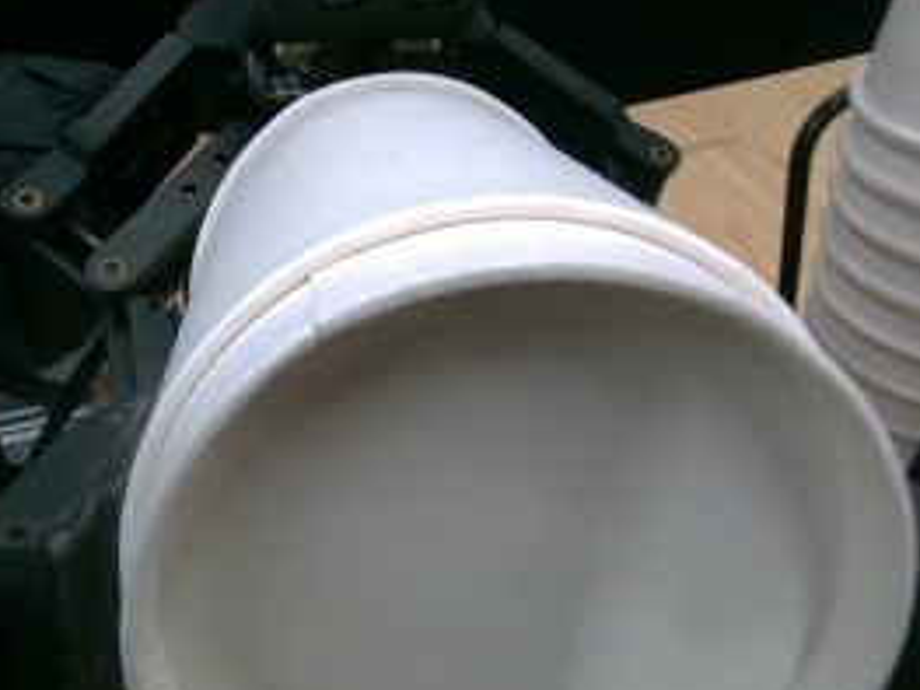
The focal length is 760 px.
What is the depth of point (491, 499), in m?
0.063
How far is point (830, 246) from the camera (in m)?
0.222
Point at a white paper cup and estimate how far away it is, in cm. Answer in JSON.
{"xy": [505, 453], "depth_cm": 6.2}
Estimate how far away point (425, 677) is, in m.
0.069
